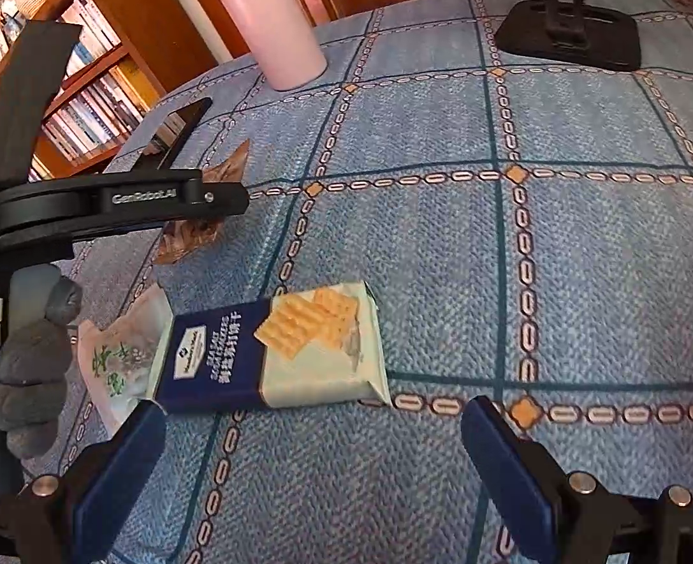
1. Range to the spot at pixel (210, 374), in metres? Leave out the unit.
0.169
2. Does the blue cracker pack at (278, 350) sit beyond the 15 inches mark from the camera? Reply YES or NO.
NO
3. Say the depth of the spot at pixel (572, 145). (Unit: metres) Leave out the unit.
0.195
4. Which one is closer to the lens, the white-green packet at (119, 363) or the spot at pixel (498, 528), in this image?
spot at pixel (498, 528)
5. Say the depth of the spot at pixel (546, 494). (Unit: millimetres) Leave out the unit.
65
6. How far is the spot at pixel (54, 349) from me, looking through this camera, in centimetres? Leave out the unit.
12.7
